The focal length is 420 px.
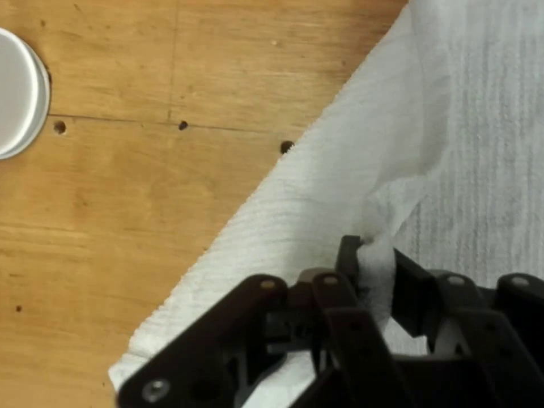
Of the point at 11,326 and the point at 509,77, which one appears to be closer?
the point at 509,77

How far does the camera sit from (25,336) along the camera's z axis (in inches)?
12.07

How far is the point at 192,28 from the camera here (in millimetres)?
264

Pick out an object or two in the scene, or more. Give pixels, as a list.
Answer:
- towel (536, 147)

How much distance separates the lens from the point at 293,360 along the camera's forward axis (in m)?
0.12

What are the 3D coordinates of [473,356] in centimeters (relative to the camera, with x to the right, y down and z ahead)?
(4.2, 3.2, 8.5)

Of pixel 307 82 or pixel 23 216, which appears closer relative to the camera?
pixel 307 82

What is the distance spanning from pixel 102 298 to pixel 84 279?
20 mm

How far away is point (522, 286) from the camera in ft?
0.38

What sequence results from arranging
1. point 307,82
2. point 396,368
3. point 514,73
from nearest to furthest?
point 396,368
point 514,73
point 307,82

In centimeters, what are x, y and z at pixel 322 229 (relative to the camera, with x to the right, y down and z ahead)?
(2.1, 1.0, 16.7)

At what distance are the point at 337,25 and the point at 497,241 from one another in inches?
5.84

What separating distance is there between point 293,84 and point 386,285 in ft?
0.51

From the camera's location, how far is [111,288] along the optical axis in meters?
0.29

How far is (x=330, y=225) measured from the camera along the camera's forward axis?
168 millimetres

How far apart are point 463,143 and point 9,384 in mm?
343

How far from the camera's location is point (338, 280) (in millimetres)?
121

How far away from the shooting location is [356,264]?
0.14 meters
